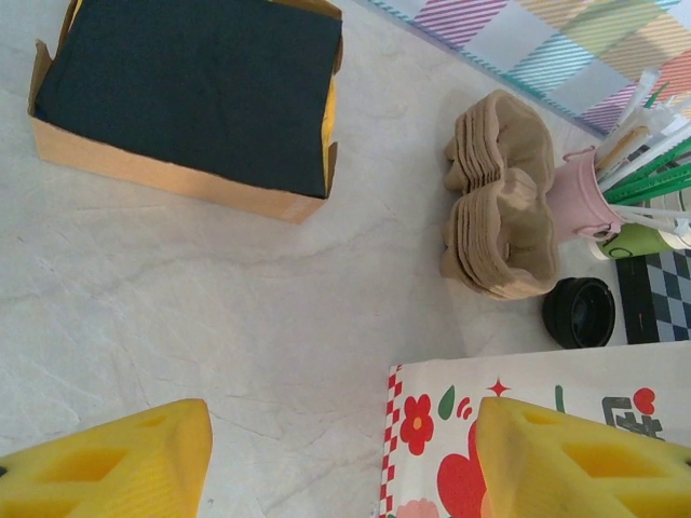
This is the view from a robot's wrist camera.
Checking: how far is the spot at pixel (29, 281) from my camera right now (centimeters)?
Maybe 28 centimeters.
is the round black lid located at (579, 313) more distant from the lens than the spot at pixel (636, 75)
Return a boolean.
false
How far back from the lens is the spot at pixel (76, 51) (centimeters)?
Maybe 30 centimeters.
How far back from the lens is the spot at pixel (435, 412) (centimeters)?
Looks like 32 centimeters.
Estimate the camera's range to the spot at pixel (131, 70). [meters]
I'd estimate 0.31 meters.
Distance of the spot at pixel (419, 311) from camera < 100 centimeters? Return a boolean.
true
